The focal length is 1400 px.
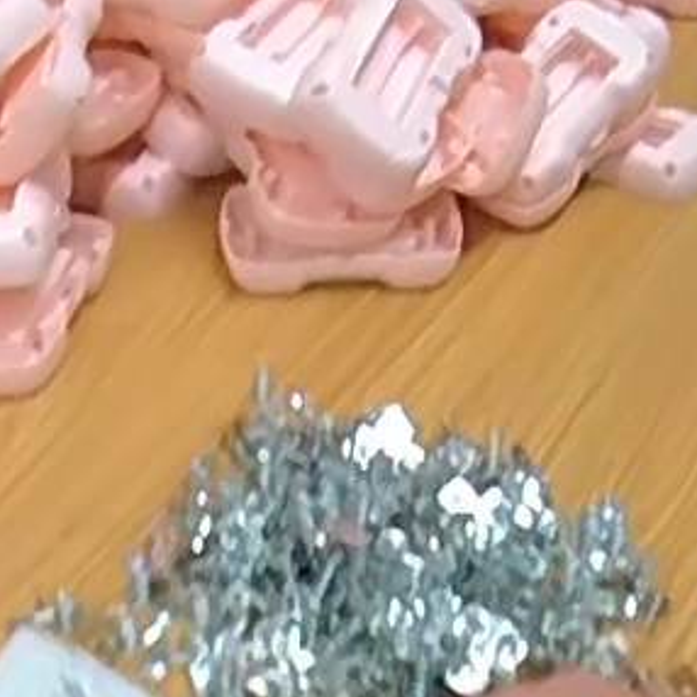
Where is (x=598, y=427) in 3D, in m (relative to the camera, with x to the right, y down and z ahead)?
(0.082, 0.026, 0.460)

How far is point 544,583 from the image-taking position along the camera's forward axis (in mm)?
394

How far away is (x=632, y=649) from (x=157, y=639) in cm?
13.0

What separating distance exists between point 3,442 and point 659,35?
30.7 centimetres

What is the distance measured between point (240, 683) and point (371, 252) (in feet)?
0.62

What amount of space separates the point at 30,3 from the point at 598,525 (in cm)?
26.4

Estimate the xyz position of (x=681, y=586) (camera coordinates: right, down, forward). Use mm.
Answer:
(97, 68, 409)

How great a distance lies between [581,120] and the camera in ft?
1.77

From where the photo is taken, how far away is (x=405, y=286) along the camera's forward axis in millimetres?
526

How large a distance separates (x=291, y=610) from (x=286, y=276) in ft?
0.53

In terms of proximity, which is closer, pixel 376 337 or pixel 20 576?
pixel 20 576

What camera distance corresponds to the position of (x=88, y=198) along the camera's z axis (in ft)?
1.82

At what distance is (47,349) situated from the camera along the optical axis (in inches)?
18.94

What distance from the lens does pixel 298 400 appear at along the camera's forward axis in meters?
0.47

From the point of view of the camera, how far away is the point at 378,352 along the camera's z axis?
0.49 m

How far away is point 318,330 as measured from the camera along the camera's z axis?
0.51 meters

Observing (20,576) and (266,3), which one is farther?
(266,3)

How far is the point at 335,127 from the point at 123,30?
134 millimetres

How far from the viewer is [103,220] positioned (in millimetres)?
533

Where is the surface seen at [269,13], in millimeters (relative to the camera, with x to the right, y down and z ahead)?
(-30, -126, 520)
